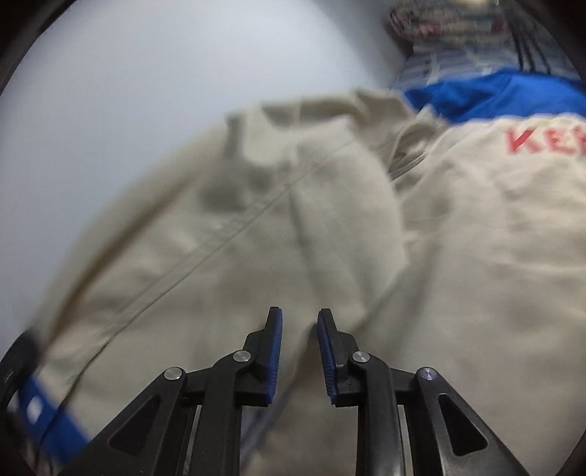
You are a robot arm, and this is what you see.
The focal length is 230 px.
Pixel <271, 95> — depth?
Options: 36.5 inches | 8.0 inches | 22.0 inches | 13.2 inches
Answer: 13.2 inches
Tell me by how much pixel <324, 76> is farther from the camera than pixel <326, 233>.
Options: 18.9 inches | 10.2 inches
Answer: 10.2 inches
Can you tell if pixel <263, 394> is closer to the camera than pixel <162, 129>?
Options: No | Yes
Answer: Yes
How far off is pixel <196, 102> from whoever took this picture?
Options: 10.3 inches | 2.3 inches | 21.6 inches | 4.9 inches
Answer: 10.3 inches
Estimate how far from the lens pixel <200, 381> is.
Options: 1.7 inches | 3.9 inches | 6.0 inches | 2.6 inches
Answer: 2.6 inches
